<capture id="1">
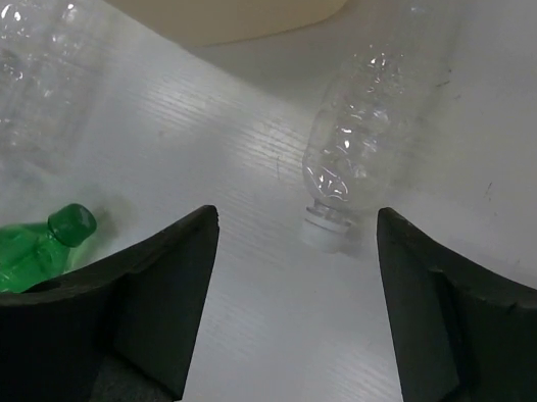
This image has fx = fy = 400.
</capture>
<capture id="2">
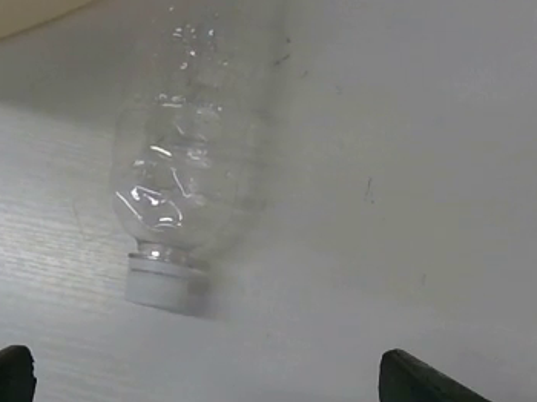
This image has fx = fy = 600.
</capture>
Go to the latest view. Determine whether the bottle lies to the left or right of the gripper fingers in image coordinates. left
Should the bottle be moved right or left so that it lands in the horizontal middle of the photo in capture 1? left
